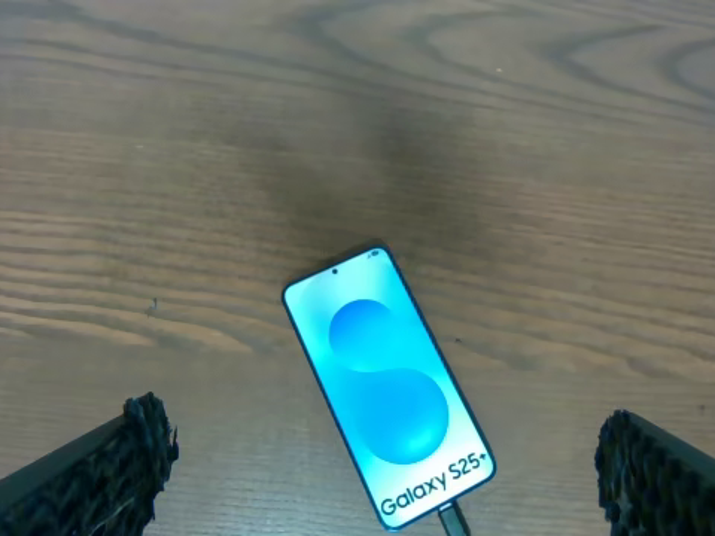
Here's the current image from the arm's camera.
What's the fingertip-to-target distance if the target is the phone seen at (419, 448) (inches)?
7.9
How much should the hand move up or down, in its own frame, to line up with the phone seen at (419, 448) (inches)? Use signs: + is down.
5.8
